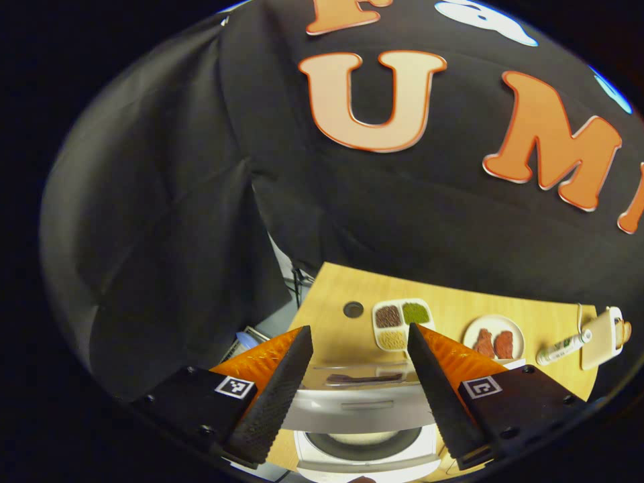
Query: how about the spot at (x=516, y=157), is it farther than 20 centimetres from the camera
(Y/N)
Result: Y
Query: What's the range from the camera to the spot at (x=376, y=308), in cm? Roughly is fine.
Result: 53 centimetres
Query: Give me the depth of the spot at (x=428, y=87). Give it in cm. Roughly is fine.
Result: 28 centimetres
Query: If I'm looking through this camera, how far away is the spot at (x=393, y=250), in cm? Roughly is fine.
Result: 68 centimetres
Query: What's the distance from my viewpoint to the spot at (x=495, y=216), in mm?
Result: 392 millimetres
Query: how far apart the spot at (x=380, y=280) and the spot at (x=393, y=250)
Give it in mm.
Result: 133 millimetres
